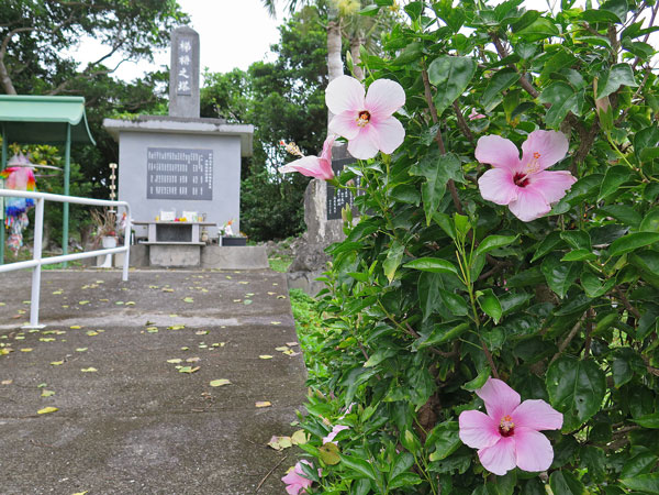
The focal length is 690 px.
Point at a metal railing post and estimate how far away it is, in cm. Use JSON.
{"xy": [37, 267], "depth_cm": 493.4}
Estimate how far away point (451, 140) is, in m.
3.164
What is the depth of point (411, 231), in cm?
315.8
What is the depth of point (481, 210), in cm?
312.7
